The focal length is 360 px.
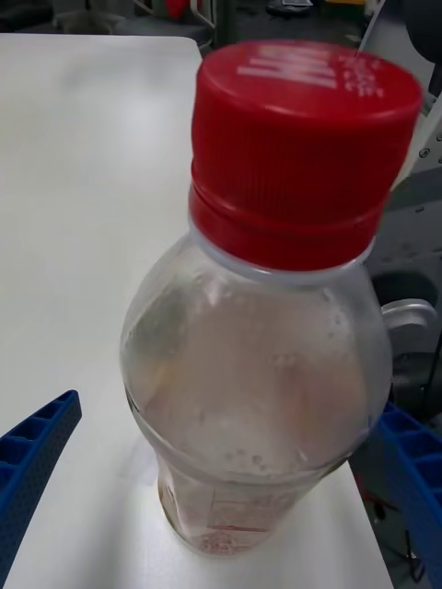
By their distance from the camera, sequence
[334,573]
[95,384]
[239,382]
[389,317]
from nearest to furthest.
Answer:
[239,382] < [334,573] < [95,384] < [389,317]

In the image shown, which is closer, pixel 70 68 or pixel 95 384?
pixel 95 384

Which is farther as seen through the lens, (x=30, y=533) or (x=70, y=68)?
(x=70, y=68)

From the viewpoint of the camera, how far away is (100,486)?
19.8 cm

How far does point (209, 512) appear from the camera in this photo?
115mm

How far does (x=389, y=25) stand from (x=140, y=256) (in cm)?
31.5

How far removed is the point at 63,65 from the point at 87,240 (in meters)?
0.488

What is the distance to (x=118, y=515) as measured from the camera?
189 mm

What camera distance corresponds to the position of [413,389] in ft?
2.242

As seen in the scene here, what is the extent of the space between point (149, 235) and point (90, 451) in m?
0.198

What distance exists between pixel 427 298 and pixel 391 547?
53.1 centimetres

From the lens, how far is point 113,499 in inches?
7.65

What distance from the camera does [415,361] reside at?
2.245ft

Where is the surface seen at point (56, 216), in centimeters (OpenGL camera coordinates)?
(-16.0, 7.8, -35.3)

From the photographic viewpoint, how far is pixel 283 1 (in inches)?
121.53

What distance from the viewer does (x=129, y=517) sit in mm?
189

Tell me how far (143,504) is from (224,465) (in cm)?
13.9

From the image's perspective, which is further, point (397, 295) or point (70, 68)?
point (70, 68)

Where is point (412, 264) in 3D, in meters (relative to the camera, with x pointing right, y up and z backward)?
(0.221, 0.037, -0.414)

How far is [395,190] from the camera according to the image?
12.57 inches

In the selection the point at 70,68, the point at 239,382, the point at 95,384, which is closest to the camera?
the point at 239,382

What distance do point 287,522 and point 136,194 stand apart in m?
0.323

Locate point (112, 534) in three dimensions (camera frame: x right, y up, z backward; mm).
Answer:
(-55, -122, -184)
